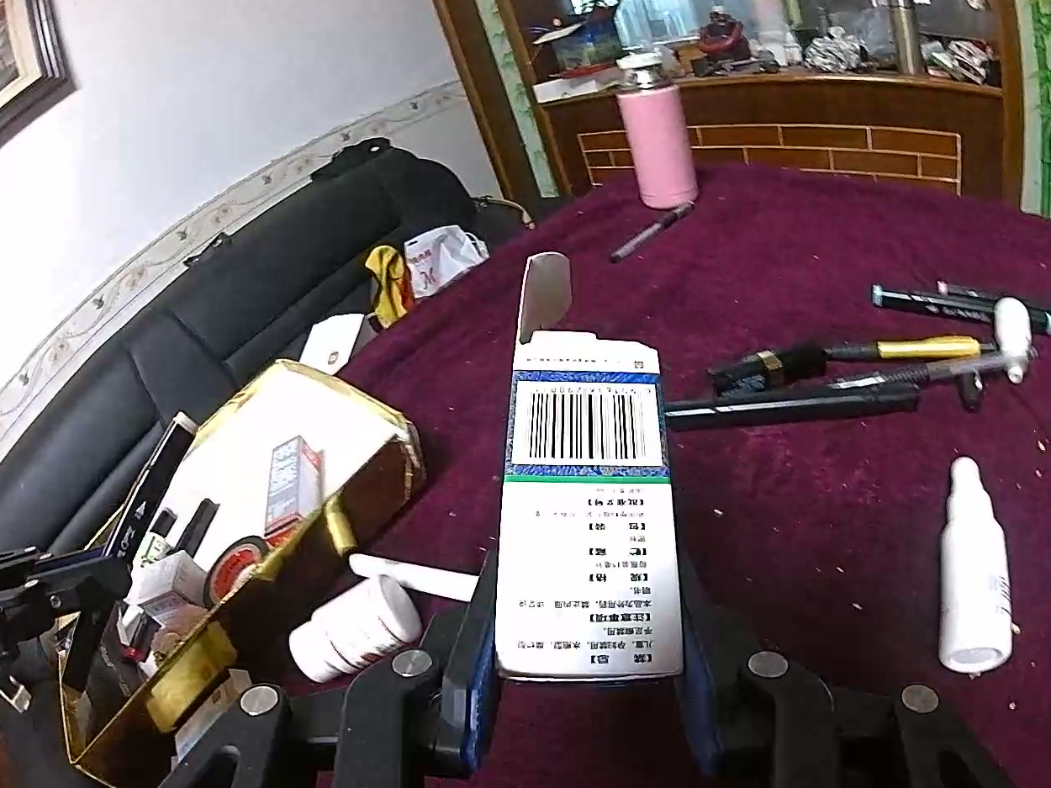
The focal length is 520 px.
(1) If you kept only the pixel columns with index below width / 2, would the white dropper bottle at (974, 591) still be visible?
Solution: No.
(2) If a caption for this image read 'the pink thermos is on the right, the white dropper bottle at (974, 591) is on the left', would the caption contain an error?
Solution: Yes.
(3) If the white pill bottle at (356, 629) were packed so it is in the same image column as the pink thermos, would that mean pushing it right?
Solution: Yes.
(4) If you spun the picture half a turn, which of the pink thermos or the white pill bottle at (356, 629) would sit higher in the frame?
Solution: The white pill bottle.
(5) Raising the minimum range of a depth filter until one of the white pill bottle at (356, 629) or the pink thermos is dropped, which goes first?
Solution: The white pill bottle.
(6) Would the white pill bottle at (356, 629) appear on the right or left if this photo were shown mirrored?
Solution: Right.
